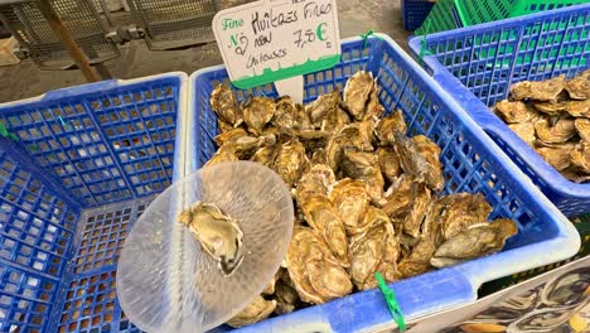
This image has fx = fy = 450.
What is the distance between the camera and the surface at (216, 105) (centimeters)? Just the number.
68
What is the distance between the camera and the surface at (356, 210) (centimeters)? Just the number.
54
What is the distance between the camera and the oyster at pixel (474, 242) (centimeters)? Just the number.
49
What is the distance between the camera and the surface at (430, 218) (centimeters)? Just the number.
55
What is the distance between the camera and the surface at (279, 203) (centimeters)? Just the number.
46
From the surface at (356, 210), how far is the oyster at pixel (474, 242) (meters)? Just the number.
0.14
